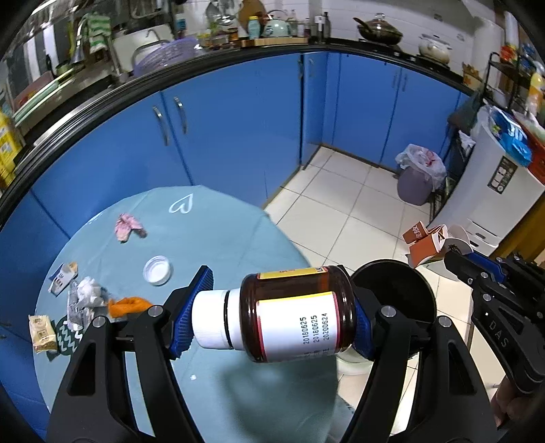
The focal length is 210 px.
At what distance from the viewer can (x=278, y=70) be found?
2.303 ft

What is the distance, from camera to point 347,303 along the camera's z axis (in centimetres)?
7.6

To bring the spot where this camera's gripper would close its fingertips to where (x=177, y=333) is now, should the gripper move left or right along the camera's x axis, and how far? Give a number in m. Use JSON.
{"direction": "left", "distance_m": 0.036}

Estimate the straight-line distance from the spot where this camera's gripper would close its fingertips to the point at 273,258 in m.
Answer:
0.128

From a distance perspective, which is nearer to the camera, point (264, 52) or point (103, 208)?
point (103, 208)

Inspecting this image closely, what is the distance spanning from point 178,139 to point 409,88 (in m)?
1.203

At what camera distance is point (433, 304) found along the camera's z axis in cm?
31.3

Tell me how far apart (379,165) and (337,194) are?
0.467m

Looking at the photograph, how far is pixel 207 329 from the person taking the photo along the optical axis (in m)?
0.077

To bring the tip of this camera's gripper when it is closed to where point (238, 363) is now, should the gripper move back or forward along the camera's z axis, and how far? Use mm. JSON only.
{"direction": "forward", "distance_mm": 46}

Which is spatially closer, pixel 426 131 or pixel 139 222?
pixel 139 222

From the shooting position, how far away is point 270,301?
7.8 centimetres

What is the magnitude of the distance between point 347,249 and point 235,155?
2.141 ft

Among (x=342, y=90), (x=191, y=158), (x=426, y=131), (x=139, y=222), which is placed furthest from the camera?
(x=342, y=90)

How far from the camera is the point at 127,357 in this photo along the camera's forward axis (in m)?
0.170

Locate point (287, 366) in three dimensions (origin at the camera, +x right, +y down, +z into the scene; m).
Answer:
(0.016, 0.147, 0.174)

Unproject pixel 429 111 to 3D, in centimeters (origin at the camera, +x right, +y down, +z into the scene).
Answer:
(91.5, -62.8, 84.1)

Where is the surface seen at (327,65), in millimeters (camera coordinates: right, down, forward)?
(348, -959, 1019)

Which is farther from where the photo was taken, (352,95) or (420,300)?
(352,95)

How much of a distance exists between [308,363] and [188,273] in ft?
0.587

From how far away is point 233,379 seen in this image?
0.541ft

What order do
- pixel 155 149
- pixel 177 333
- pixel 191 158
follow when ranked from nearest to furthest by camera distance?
pixel 177 333 → pixel 155 149 → pixel 191 158

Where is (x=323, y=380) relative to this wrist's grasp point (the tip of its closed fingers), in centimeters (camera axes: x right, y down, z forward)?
(5.2, 12.5, 2.9)

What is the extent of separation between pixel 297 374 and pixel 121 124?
1.752ft

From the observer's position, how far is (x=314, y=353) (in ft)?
0.245

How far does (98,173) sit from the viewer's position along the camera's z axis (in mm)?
336

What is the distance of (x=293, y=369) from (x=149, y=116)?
1.788ft
